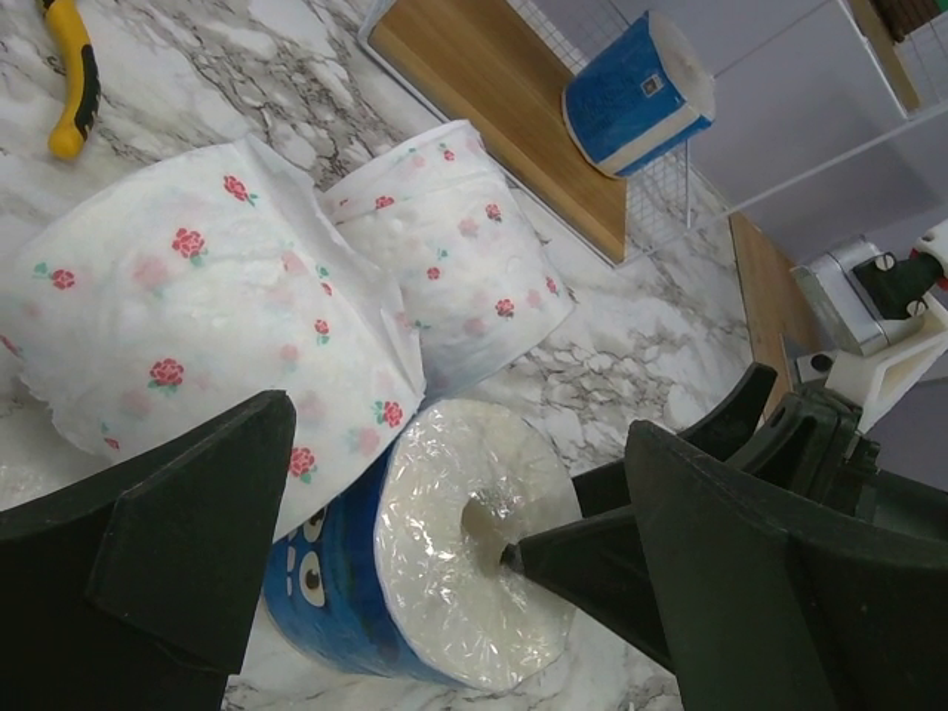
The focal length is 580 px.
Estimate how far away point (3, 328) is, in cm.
16.7
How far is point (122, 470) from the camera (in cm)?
9.9
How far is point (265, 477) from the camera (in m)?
0.13
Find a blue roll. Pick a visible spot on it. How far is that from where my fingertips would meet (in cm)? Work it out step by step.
Where the fingertips would meet: at (453, 435), depth ≈ 14.9 cm
Blue roll: at (640, 99), depth ≈ 49.7 cm
Ahead = object depth − fingertip depth = 49.7 − 14.9 = 34.8 cm
Right of the fingertips ≈ 14.7 cm
Down from the fingertips ≈ -24.5 cm
Straight-line distance = √(ahead² + right² + down²) = √(34.8² + 14.7² + (-24.5)²) = 45.0 cm
